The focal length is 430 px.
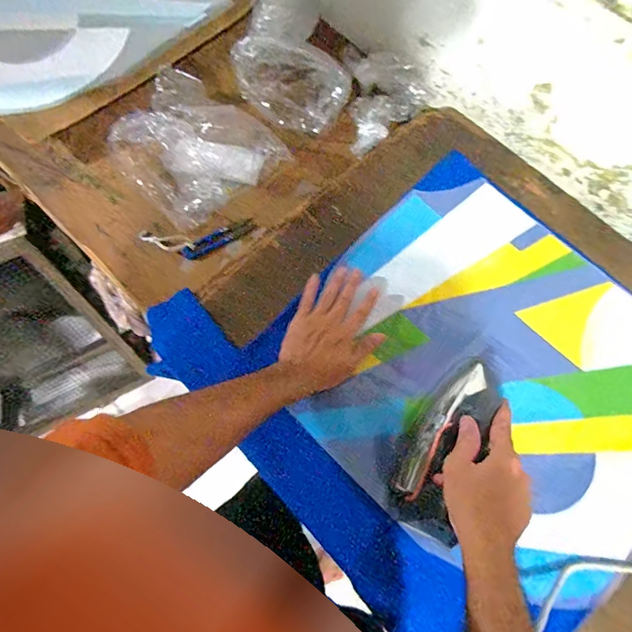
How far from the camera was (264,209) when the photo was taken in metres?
0.671

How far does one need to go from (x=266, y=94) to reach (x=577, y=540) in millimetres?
795

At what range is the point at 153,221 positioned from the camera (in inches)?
26.04

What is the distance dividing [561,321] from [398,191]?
0.304 meters

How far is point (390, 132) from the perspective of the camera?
698 millimetres

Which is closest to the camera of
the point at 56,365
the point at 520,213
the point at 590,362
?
the point at 590,362

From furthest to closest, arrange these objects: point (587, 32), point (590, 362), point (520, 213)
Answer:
point (520, 213), point (590, 362), point (587, 32)

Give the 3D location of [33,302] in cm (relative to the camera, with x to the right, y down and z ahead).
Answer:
(-72.9, -3.5, 110.0)

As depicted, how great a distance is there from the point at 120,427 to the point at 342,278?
34.8 centimetres

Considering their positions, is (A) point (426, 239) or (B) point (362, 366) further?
(A) point (426, 239)

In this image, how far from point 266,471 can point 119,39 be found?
731 mm

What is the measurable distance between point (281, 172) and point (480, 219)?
0.323 metres

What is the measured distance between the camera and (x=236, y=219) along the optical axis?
2.199 feet

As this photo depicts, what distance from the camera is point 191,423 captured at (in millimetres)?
408

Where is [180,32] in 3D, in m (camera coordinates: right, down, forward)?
(-0.222, -0.465, 0.697)

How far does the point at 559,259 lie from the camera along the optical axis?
63.5 cm

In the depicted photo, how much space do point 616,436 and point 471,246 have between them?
0.316m

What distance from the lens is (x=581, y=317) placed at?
61.1 cm

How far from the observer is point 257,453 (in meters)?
0.509

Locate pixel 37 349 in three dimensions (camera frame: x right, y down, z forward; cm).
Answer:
(-85.5, 10.4, 130.4)

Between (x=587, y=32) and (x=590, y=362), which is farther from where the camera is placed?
(x=590, y=362)

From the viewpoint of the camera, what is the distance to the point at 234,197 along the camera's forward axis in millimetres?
679

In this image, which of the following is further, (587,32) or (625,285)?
(625,285)
